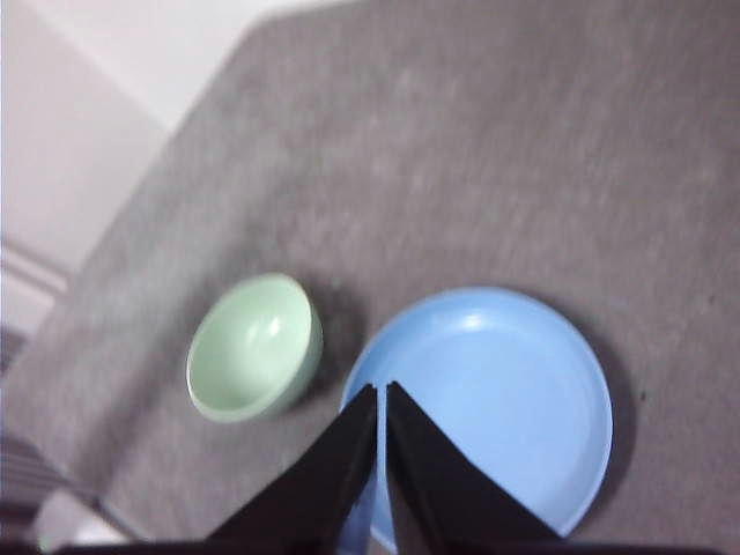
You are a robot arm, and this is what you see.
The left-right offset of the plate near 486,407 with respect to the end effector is 7.9 cm right.
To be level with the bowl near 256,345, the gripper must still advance 36.2 cm.
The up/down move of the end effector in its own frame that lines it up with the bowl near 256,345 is 18.4 cm down.
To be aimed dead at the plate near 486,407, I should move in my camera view down.
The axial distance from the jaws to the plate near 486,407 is 22.0 cm.
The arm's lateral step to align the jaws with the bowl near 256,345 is 12.5 cm left.
